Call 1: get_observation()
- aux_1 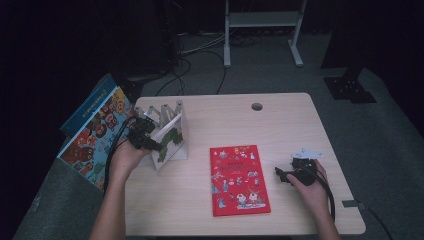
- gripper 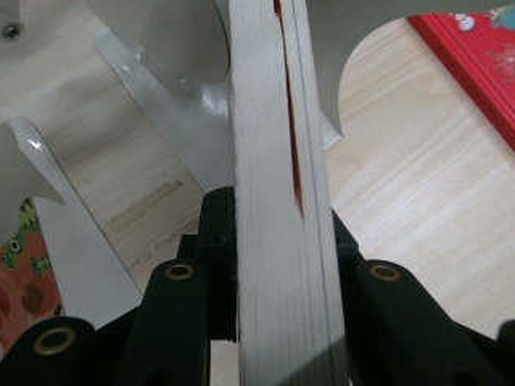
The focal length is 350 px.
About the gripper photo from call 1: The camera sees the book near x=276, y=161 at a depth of 8 cm.
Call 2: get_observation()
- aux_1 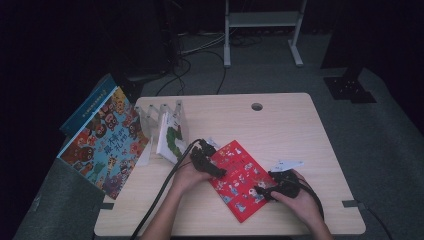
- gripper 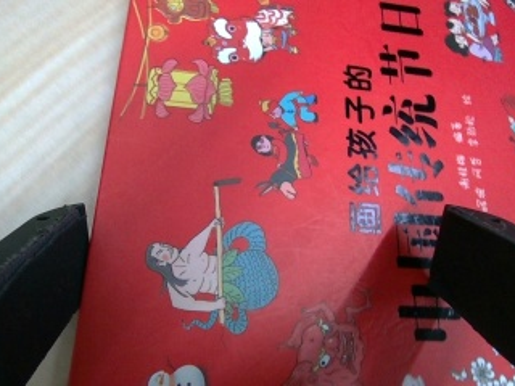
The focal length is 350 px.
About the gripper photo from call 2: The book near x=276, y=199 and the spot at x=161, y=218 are 3 cm apart.
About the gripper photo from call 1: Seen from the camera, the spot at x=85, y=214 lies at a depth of 19 cm.
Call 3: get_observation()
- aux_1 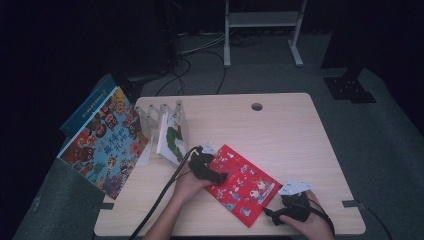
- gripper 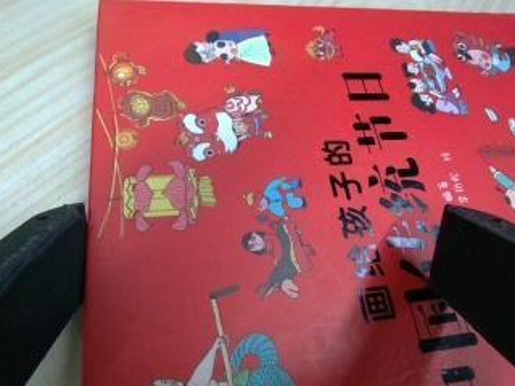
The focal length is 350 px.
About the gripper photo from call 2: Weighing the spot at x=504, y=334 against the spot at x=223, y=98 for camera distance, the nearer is the spot at x=504, y=334.
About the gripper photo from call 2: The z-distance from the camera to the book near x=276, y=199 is 9 cm.
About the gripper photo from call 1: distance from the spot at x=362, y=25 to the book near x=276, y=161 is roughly 9 cm
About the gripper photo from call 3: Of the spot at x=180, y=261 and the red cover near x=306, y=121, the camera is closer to the spot at x=180, y=261.
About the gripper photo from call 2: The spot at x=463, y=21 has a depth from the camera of 12 cm.
